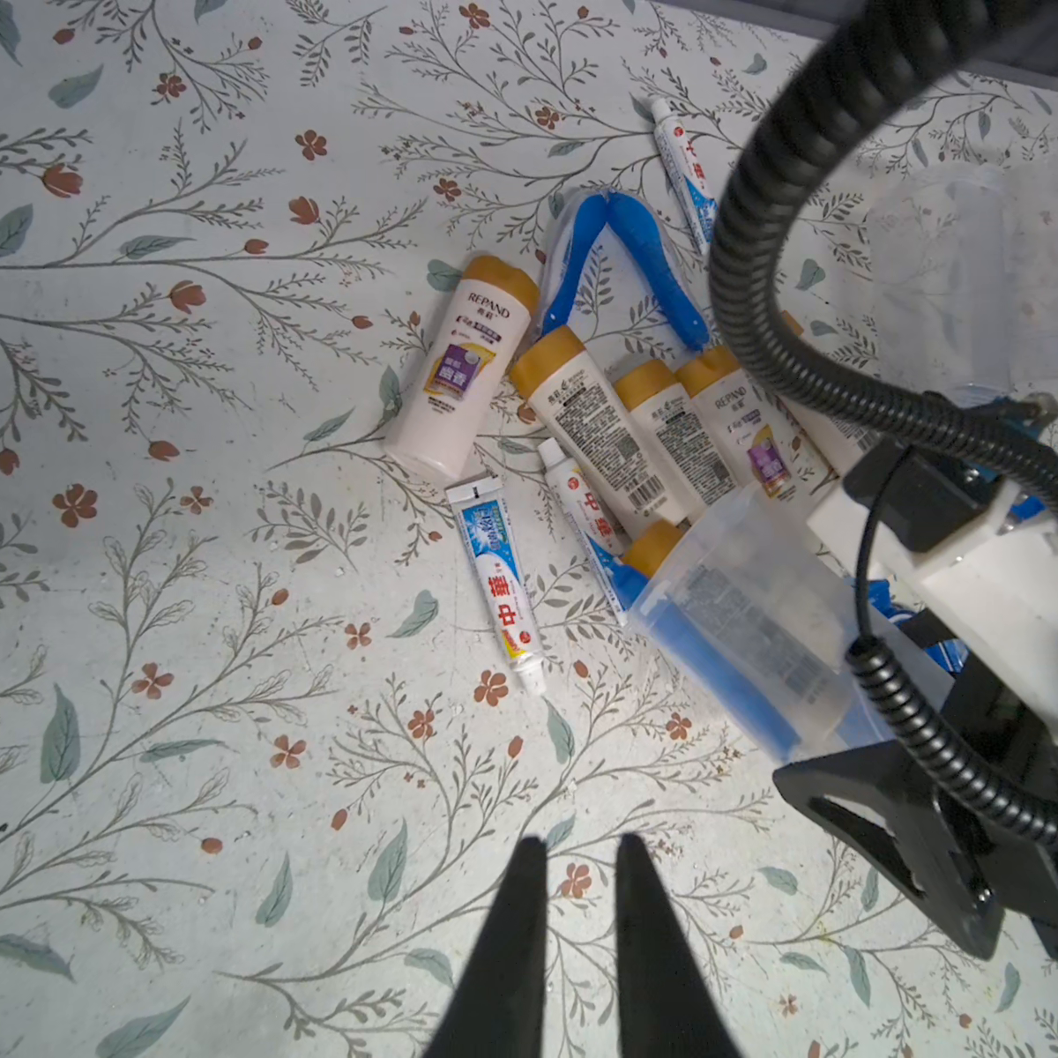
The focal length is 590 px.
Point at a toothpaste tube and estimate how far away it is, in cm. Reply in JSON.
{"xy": [479, 497], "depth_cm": 29.9}
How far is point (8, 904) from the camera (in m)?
0.222
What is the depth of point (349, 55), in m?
0.343
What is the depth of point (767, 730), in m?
0.237
